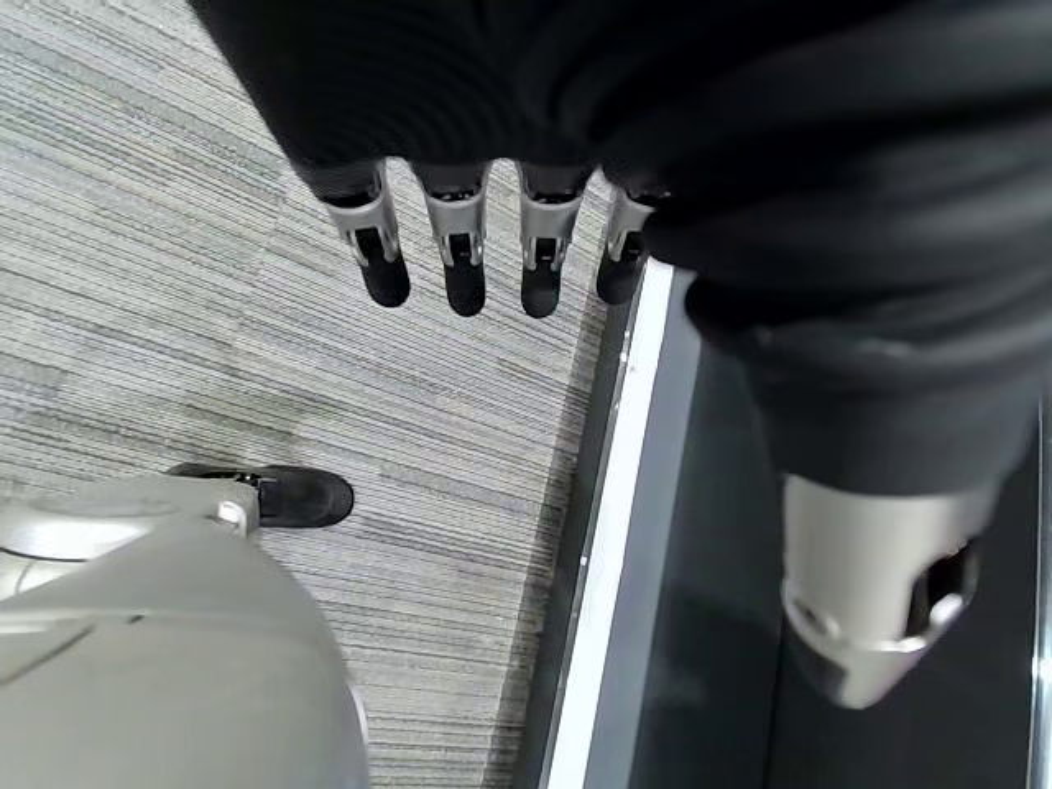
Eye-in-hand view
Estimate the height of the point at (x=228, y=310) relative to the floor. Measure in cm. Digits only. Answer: 0.0
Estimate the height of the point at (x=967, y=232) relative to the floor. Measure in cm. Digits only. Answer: 64.0
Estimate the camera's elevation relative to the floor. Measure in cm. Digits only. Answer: 65.9
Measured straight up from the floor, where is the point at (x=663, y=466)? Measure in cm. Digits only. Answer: 15.5
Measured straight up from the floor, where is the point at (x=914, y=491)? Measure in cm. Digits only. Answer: 63.2
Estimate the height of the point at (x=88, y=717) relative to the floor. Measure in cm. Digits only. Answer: 54.0
